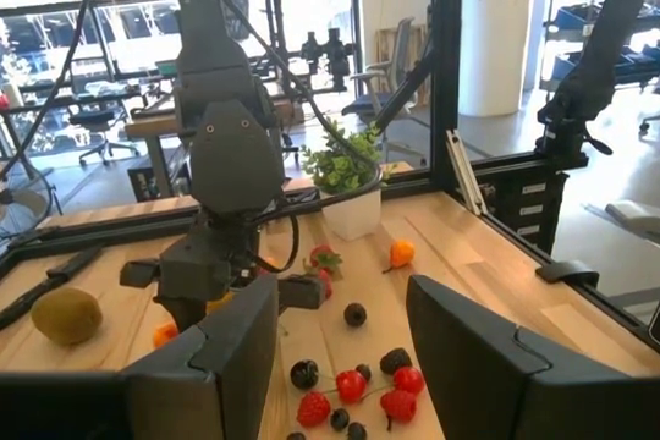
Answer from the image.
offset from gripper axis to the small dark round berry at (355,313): Right by 3.2 cm, then down by 16.8 cm
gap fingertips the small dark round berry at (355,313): 30.4 cm
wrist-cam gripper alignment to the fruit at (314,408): Left by 0.9 cm, then down by 18.3 cm
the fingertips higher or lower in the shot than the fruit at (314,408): Higher
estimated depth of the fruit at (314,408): 30.5 cm
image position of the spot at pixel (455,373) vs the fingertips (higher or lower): Lower
